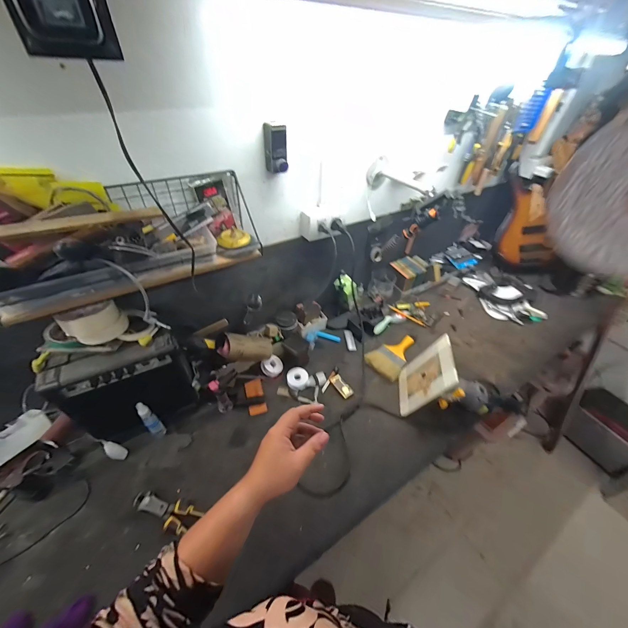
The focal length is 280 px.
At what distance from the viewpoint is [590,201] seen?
0.713ft

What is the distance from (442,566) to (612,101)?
191.6 centimetres

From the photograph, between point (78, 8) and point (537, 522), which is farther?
point (537, 522)

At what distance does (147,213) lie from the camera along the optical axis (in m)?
0.54

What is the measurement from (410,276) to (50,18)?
3.279 feet

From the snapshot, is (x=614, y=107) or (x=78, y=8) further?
(x=614, y=107)

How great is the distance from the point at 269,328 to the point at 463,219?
3.189ft

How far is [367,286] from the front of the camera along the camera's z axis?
110.1 centimetres

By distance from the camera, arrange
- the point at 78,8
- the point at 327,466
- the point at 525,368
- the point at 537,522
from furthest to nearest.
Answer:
the point at 537,522 > the point at 525,368 > the point at 327,466 > the point at 78,8

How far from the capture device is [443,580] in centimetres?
108.1

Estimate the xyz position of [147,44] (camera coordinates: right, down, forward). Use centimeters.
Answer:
(-25.2, -40.9, 42.1)

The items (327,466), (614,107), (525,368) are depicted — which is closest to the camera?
(327,466)

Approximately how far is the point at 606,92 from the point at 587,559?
5.723ft

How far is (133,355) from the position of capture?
0.56 metres

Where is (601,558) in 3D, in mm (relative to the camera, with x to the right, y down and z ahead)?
(1058, 902, 1022)

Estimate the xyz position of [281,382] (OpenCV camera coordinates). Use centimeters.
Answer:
(-9.6, 20.3, 82.5)

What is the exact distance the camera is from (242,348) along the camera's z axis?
734 mm

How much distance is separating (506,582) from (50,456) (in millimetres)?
1578

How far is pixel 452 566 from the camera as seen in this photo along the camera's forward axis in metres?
1.11

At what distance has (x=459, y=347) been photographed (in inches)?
37.77

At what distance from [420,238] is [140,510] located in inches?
49.25

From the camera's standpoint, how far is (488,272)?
3.979 feet
